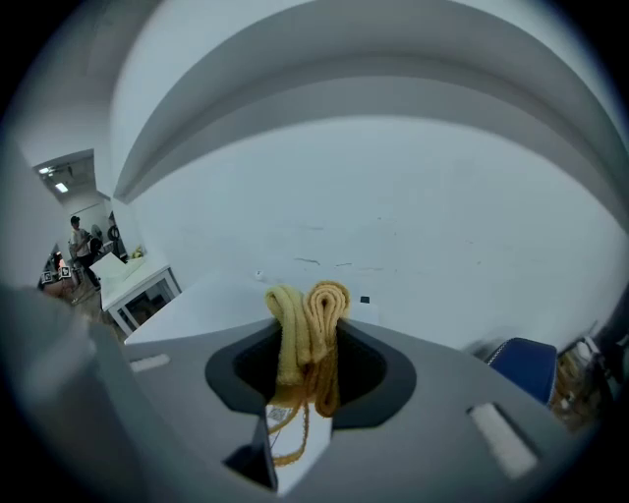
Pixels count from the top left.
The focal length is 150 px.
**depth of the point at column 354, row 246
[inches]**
13.6 inches

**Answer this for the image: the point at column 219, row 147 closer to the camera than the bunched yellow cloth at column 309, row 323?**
No

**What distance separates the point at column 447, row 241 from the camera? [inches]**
10.5 inches

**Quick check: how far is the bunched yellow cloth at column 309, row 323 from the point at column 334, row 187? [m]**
0.289 meters

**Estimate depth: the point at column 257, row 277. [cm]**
40.5 centimeters

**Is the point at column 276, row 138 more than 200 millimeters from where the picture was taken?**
Yes

